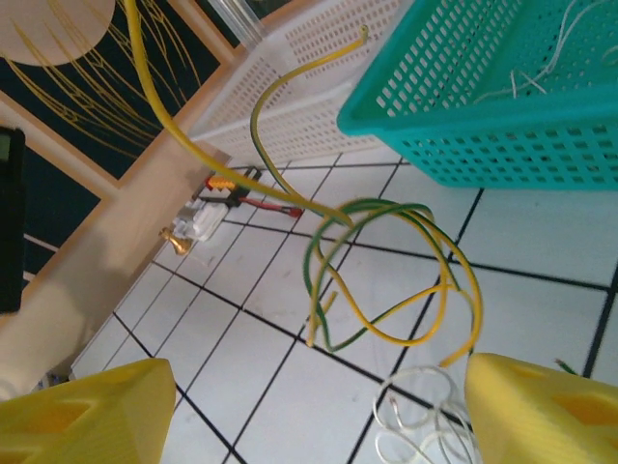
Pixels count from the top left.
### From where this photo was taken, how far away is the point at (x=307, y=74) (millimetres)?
664

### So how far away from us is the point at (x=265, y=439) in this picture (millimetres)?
286

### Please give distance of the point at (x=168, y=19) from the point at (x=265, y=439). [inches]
28.1

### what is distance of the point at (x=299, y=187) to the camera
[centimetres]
48.5

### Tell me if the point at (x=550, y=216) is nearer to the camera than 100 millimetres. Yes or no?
no

